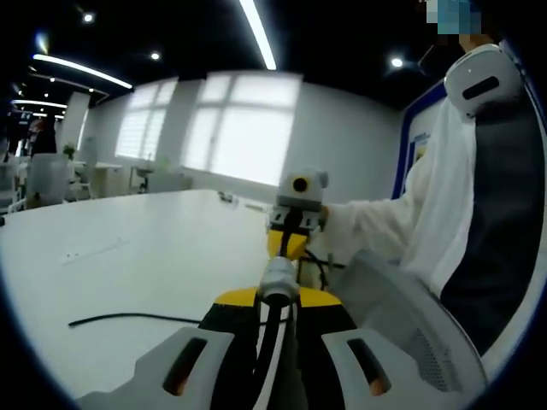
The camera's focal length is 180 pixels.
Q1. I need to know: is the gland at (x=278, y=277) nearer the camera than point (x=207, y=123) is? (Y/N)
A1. Y

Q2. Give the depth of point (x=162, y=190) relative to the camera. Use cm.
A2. about 141.7 cm

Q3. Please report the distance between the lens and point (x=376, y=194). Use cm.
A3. about 221.2 cm

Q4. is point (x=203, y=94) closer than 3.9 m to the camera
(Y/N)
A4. Y

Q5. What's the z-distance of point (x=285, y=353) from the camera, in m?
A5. about 0.261 m

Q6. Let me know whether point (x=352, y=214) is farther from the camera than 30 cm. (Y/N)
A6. Y

